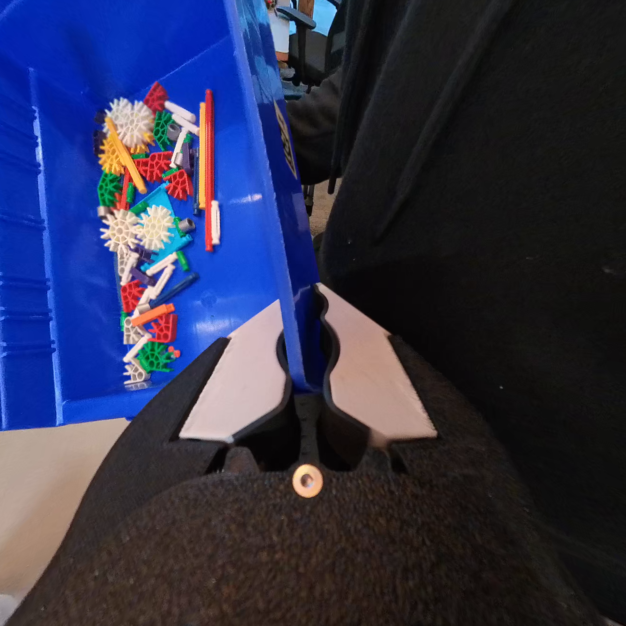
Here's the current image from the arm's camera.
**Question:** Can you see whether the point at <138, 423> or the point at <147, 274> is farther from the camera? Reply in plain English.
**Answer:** Depth comparison of the point at <138, 423> and the point at <147, 274>: the farther is the point at <147, 274>.

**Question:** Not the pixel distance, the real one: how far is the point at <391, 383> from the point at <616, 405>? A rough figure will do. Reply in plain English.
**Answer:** The vector from the point at <391, 383> to the point at <616, 405> has a length of 4 in.

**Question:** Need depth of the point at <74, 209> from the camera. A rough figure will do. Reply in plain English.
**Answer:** In camera coordinates, the point at <74, 209> has a depth of 8 in.

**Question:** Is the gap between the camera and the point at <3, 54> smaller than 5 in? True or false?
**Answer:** False.

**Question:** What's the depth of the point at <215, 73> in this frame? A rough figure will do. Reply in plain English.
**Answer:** Looking through the camera, the point at <215, 73> is about 8 in away.

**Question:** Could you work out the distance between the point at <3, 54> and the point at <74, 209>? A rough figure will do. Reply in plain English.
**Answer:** The point at <3, 54> and the point at <74, 209> sit about 4 in from each other.

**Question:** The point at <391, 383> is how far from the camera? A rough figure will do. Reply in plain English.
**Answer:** The camera's distance to the point at <391, 383> comes out to 3 in.

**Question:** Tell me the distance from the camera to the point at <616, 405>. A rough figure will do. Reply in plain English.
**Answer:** The point at <616, 405> lies at roughly 4 in from the camera.

